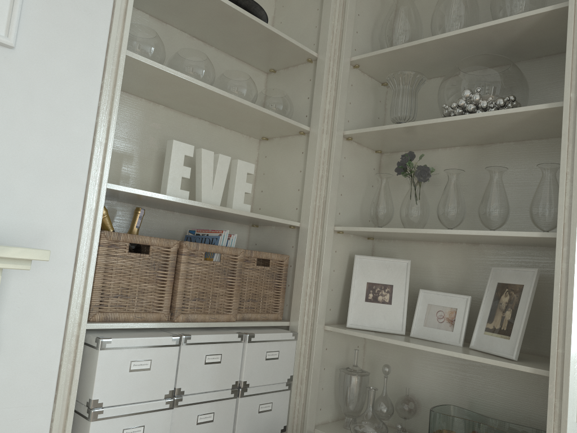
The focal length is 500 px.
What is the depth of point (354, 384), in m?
2.01
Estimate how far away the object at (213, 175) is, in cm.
187.7
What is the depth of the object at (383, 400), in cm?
206.9
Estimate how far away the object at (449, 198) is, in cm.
193.6
